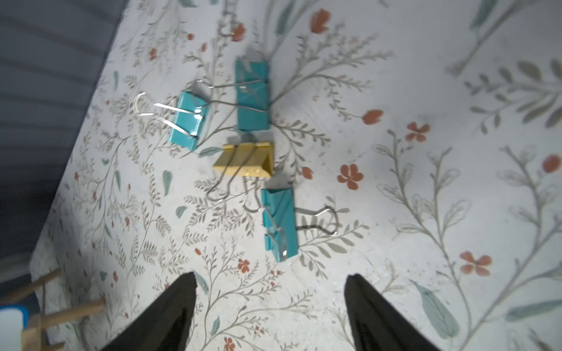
(1) Compute the displacement from the fingertips to the yellow clip at (246, 163) in the end-effector frame. Answer in inches.
Solution: Left: 0.9 inches, up: 0.9 inches and forward: 3.2 inches
(2) How much space is there between your fingertips and the teal clip at (277, 223), in inches?
Solution: ~2.3 inches
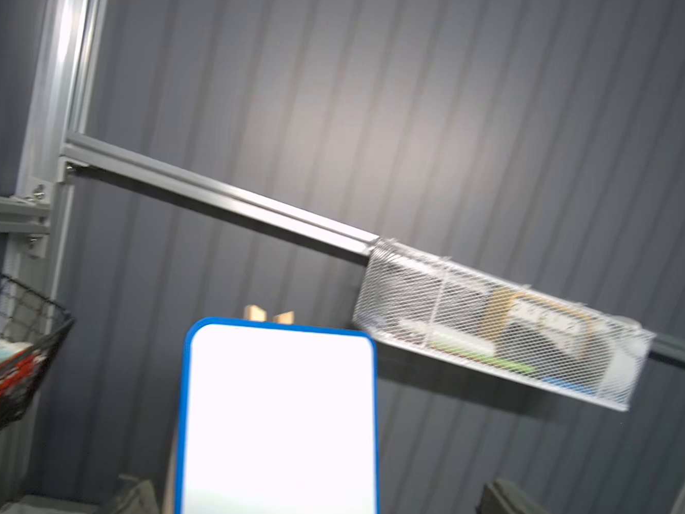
(3) How much space is there between your fingertips and the blue-framed whiteboard at (279, 465), in inches?
Solution: ~8.5 inches
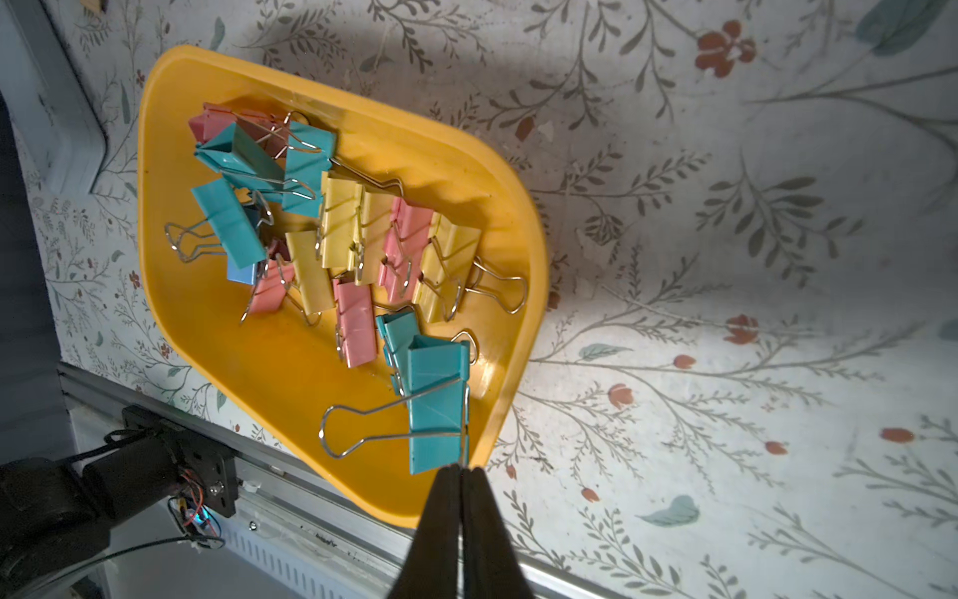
(4) How much space is there between your fingertips and the teal binder clip at (435, 404), in inches?
Solution: ~2.6 inches
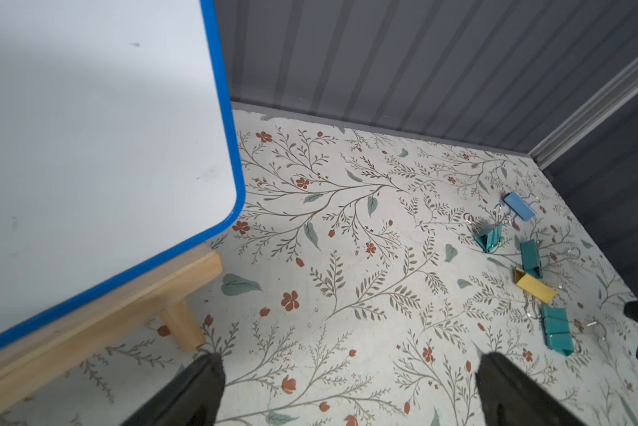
(5) How much space is there between your fingertips and the whiteboard at (85, 138), in inches?
Solution: ~4.8 inches
